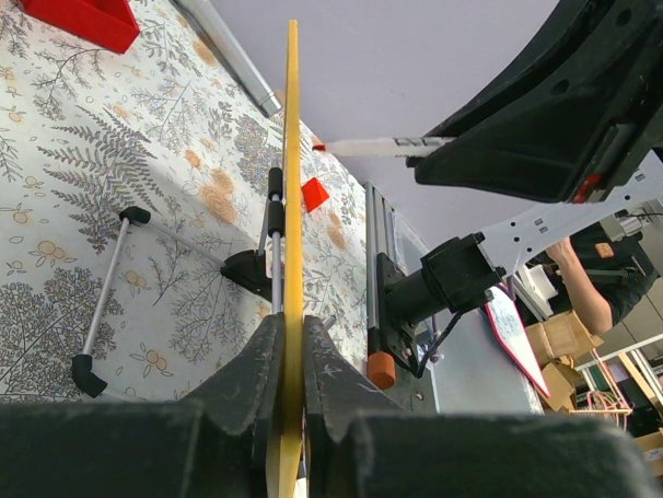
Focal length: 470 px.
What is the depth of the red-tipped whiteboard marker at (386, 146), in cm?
25.2
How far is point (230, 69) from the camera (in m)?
0.670
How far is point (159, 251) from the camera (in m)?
0.368
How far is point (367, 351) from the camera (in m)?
0.540
